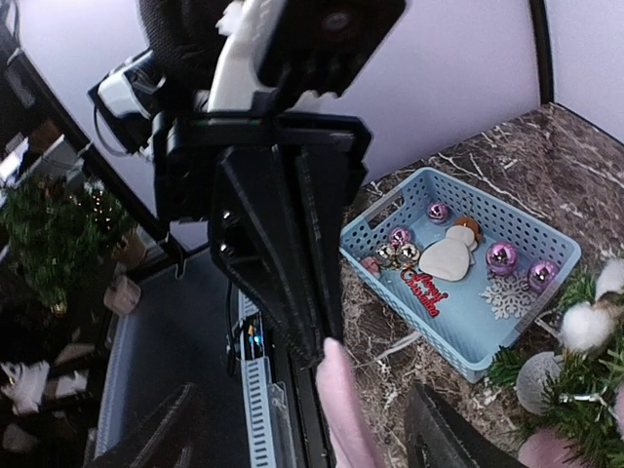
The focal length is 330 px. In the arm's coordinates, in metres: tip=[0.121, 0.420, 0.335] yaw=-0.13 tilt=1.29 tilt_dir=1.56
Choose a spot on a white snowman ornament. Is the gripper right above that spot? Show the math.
White snowman ornament: at (445, 260)
Where the gripper would land: (315, 412)
Error right in the image: about 0.097 m
Error up in the image: about 0.279 m
Image right, in the arm's axes = (cos(yaw), sin(yaw)) = (cos(-0.13), sin(-0.13)) = (0.992, -0.130)
Image up, in the arm's axes = (-sin(yaw), cos(yaw)) = (0.130, 0.992)
Move = error right * image right + error up * image up = 0.097 * (0.992, -0.130) + 0.279 * (0.130, 0.992) = (0.132, 0.264) m
New position = tip + move = (0.121, 0.420) + (0.132, 0.264) = (0.253, 0.684) m
Distance to move = sqrt(0.132^2 + 0.264^2) = 0.295 m
Lined up (within 0.02 m)? 0.295 >= 0.02, so no
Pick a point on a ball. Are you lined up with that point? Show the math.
Ball: at (501, 255)
Where the gripper would land: (315, 412)
Error right in the image: about 0.172 m
Error up in the image: about 0.239 m
Image right, in the arm's axes = (cos(yaw), sin(yaw)) = (cos(-0.13), sin(-0.13)) = (0.992, -0.130)
Image up, in the arm's axes = (-sin(yaw), cos(yaw)) = (0.130, 0.992)
Move = error right * image right + error up * image up = 0.172 * (0.992, -0.130) + 0.239 * (0.130, 0.992) = (0.202, 0.215) m
New position = tip + move = (0.121, 0.420) + (0.202, 0.215) = (0.323, 0.635) m
Distance to move = sqrt(0.202^2 + 0.215^2) = 0.295 m
Lined up (within 0.02 m)? 0.295 >= 0.02, so no
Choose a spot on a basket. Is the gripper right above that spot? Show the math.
Basket: at (466, 333)
Where the gripper would land: (315, 412)
Error right in the image: about 0.094 m
Error up in the image: about 0.162 m
Image right, in the arm's axes = (cos(yaw), sin(yaw)) = (cos(-0.13), sin(-0.13)) = (0.992, -0.130)
Image up, in the arm's axes = (-sin(yaw), cos(yaw)) = (0.130, 0.992)
Move = error right * image right + error up * image up = 0.094 * (0.992, -0.130) + 0.162 * (0.130, 0.992) = (0.114, 0.148) m
New position = tip + move = (0.121, 0.420) + (0.114, 0.148) = (0.235, 0.568) m
Distance to move = sqrt(0.114^2 + 0.148^2) = 0.187 m
Lined up (within 0.02 m)? 0.187 >= 0.02, so no
